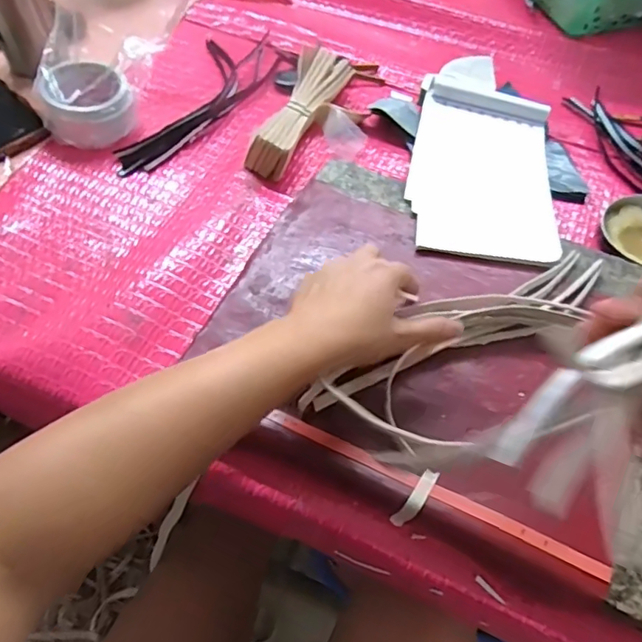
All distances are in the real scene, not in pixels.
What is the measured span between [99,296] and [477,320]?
0.336 m

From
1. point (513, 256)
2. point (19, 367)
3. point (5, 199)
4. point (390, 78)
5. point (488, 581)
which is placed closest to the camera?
point (488, 581)

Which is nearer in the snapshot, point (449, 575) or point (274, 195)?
point (449, 575)

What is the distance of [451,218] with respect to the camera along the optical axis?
0.510 m

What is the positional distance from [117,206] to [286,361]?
32.9 centimetres

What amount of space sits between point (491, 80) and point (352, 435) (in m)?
0.466

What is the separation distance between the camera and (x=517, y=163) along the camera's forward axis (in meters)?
0.558

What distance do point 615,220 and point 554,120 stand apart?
0.537ft

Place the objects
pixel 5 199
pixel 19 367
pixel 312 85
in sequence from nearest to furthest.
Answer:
pixel 19 367
pixel 5 199
pixel 312 85

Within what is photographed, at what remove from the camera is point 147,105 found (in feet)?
2.065

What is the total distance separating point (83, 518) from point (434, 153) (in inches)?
18.39

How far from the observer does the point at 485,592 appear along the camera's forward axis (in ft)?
1.201

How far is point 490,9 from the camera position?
723 mm

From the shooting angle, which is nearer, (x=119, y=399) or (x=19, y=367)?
(x=119, y=399)

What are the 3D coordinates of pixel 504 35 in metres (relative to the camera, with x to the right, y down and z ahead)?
(0.240, -0.374, 0.707)

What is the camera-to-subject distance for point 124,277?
1.603 ft

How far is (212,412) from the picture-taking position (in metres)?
0.294

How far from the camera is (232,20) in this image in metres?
0.722

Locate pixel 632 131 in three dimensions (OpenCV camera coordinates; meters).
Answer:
(0.361, -0.220, 0.629)

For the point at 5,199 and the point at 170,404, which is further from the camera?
the point at 5,199

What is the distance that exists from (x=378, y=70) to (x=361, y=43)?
0.190ft

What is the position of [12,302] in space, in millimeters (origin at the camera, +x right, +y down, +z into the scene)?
(-285, -17, 478)

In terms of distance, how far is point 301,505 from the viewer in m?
0.387
